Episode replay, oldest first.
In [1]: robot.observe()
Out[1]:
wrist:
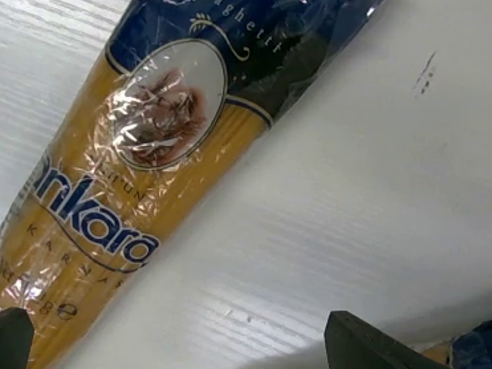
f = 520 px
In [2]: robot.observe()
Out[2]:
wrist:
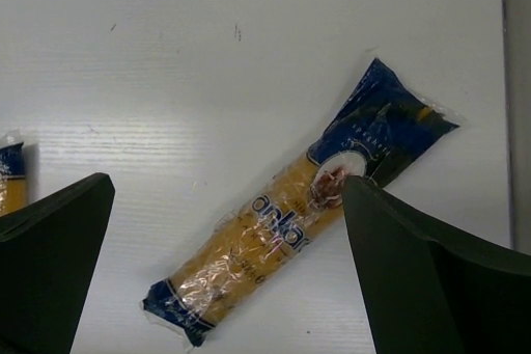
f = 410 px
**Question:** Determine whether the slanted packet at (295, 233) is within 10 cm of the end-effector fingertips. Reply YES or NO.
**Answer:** NO

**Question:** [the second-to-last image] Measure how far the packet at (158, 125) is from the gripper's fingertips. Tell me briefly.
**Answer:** 9.1 cm away.

